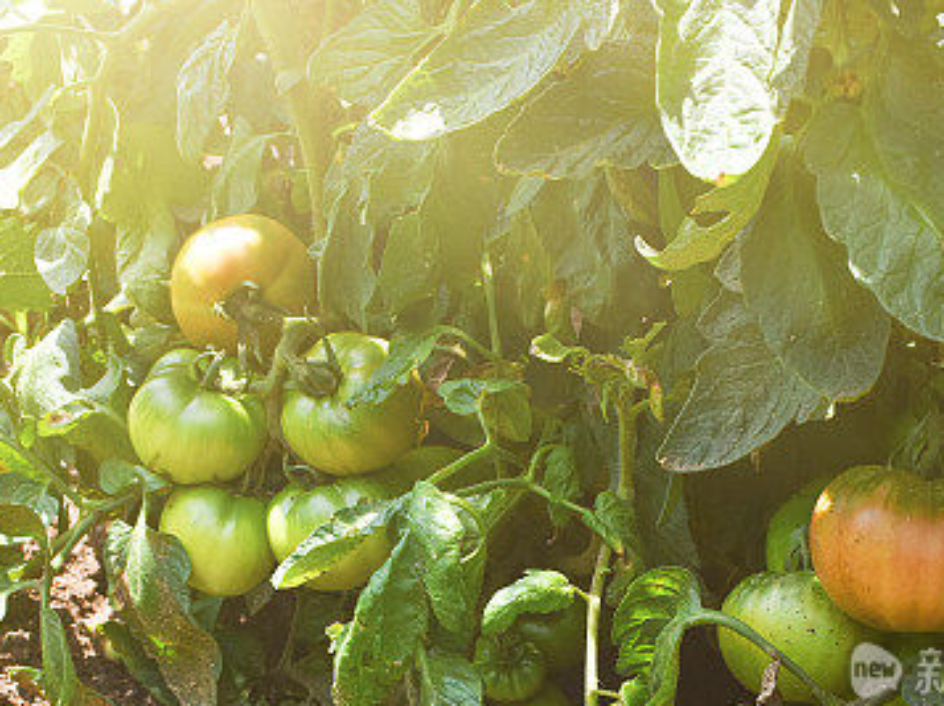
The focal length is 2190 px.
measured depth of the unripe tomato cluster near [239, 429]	99.5 cm
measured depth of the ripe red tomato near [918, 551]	80.2 cm
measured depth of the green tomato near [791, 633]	85.3 cm
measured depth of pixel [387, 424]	96.6 cm
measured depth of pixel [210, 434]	99.1 cm
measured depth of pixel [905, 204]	71.3 cm
